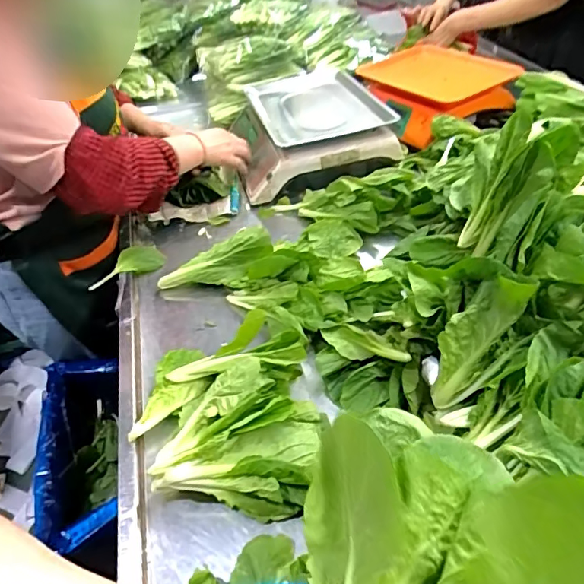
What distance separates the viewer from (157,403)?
0.60 m

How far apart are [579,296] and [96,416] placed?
934mm

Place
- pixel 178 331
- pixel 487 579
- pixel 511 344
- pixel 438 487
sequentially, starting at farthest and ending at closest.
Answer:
pixel 178 331, pixel 511 344, pixel 438 487, pixel 487 579

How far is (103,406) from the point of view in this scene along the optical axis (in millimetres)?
1027

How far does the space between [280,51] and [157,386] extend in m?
0.81

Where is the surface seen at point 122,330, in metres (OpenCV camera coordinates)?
(-0.252, 0.057, 0.709)

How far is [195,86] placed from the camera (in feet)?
4.29

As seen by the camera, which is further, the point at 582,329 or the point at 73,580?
the point at 582,329

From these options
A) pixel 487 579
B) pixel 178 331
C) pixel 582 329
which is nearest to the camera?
pixel 487 579

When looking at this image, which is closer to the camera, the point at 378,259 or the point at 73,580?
the point at 73,580

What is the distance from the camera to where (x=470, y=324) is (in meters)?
0.50

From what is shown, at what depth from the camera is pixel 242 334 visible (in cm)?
61.7

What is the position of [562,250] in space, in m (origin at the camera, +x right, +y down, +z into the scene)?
(0.261, -0.040, 0.463)

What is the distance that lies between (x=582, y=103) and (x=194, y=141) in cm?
78.1

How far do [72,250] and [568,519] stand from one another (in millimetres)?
790

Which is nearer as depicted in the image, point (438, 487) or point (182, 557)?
point (438, 487)

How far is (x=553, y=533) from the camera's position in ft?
0.81

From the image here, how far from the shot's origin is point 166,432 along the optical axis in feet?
1.96

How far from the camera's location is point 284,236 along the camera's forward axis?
86.8 centimetres

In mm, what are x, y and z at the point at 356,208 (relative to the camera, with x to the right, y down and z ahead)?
(110, -143, 821)

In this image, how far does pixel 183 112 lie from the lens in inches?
49.87

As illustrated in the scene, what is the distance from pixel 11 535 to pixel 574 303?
499 mm

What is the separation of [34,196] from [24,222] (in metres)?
0.07
